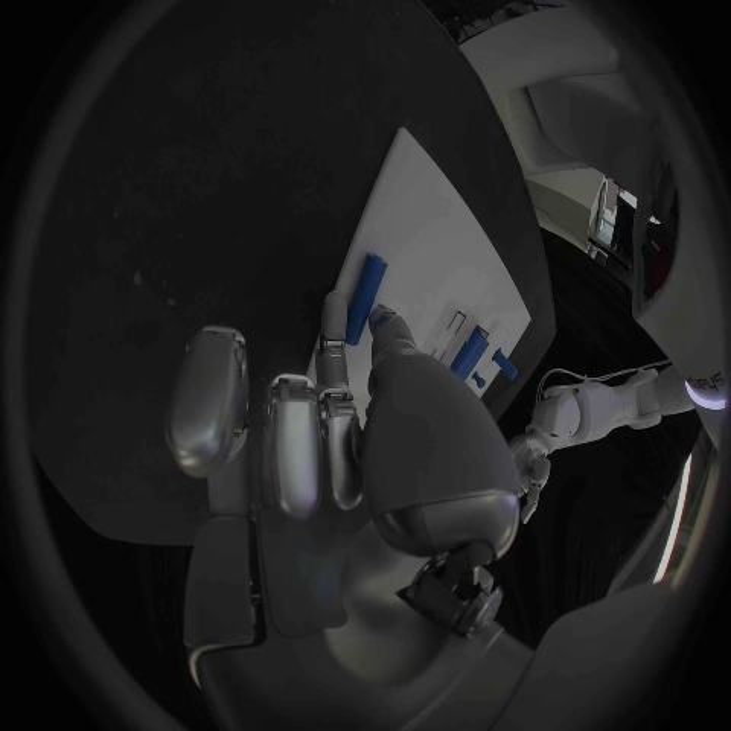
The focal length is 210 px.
* **measured distance point column 515, row 270 to the small blue bar at column 366, row 294:** 22.8 cm
* **measured distance point column 267, row 355 to point column 460, row 189:** 17.7 cm
* **measured distance point column 239, row 197 to point column 218, row 185:** 1.3 cm
* **measured distance point column 360, row 217 to point column 430, row 323:** 10.6 cm
* **depth to the small blue bar at column 366, row 294:** 12.4 cm
* **depth of point column 360, row 217:** 11.3 cm
* **depth to point column 267, row 355:** 13.4 cm
* **point column 515, row 270 range from camera:** 21.2 cm
